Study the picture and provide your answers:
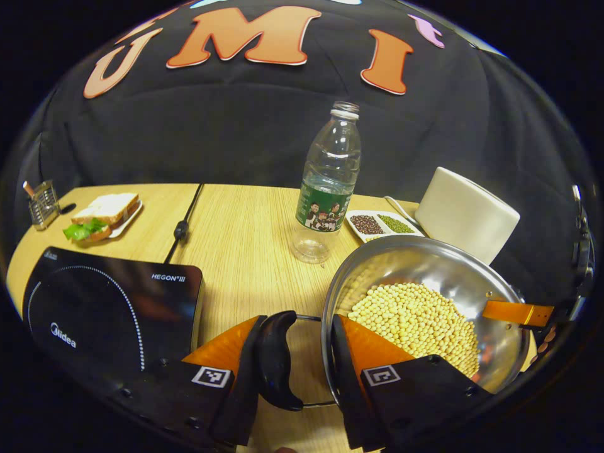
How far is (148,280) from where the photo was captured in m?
0.135

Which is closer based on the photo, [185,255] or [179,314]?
[179,314]

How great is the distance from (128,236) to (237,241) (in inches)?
7.55

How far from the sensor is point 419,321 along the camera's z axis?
0.584 ft

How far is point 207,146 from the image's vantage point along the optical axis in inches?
17.03

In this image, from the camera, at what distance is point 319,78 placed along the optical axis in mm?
377

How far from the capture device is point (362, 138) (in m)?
0.515

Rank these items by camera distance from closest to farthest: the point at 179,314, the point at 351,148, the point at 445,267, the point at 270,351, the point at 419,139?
the point at 270,351 → the point at 179,314 → the point at 351,148 → the point at 445,267 → the point at 419,139

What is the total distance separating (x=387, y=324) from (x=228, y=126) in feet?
1.756

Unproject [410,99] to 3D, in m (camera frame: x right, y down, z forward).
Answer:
(0.350, -0.458, 0.445)

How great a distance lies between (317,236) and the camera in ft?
0.772

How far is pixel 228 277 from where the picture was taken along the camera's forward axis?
22.9 centimetres

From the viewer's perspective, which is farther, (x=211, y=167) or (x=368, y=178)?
(x=368, y=178)

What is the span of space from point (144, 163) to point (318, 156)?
50.9 cm

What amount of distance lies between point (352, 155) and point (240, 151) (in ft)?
1.231

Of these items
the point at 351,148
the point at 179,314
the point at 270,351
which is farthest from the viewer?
the point at 351,148

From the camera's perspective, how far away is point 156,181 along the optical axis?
44.6 cm

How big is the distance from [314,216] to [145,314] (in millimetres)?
197

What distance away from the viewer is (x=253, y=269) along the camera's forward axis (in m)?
0.249

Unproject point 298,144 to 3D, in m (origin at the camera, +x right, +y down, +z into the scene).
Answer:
(-0.007, -0.245, 0.490)

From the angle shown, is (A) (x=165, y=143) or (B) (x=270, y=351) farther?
(A) (x=165, y=143)

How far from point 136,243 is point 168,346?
0.227 metres

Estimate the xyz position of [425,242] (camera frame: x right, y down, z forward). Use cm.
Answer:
(15.1, 2.2, 21.4)
